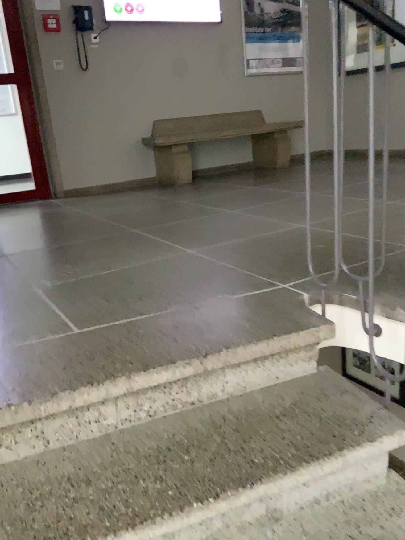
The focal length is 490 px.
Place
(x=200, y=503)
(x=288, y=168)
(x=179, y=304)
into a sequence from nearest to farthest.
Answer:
1. (x=200, y=503)
2. (x=179, y=304)
3. (x=288, y=168)

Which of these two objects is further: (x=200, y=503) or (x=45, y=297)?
(x=45, y=297)

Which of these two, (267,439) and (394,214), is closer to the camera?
(267,439)

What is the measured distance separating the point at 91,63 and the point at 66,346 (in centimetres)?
375

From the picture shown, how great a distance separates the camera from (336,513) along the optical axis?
46.8 inches

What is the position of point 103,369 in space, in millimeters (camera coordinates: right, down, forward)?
(-258, 259, 1287)

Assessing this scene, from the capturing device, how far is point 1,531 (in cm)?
101

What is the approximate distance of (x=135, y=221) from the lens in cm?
318

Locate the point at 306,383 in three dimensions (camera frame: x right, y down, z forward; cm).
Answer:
(30, 33, 145)

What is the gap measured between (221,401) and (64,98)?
383cm

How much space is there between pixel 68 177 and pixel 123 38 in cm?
140

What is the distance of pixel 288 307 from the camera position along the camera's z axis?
1.59 m

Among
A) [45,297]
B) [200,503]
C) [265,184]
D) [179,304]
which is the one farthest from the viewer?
[265,184]

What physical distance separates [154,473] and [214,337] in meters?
0.42

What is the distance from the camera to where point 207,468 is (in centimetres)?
114

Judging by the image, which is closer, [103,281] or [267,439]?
[267,439]

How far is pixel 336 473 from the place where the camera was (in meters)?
1.18

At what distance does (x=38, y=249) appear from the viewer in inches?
105

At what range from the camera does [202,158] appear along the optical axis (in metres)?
4.95

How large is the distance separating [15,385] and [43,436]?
0.47 feet

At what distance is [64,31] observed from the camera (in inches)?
169

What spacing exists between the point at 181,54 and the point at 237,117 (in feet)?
2.69

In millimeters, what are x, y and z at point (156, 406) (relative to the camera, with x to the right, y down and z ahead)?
(-124, 366, 1328)
